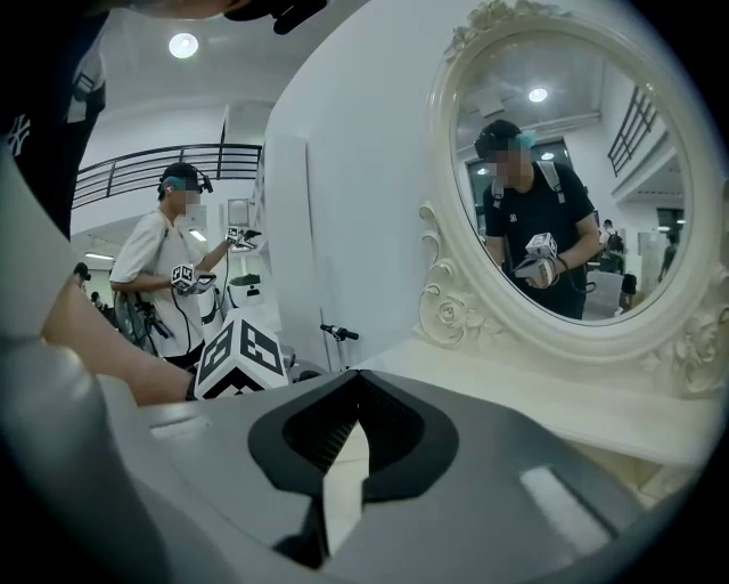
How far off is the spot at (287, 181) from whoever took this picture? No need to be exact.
Roughly 84 centimeters from the viewpoint.

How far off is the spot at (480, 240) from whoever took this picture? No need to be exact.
Roughly 29 centimeters from the viewpoint.

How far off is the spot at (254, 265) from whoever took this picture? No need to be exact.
Roughly 216 centimeters from the viewpoint.

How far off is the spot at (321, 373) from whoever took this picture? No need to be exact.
Roughly 24 centimeters from the viewpoint.

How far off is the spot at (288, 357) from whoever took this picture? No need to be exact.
Roughly 18 centimeters from the viewpoint.

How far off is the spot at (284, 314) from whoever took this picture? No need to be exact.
Roughly 90 centimeters from the viewpoint.

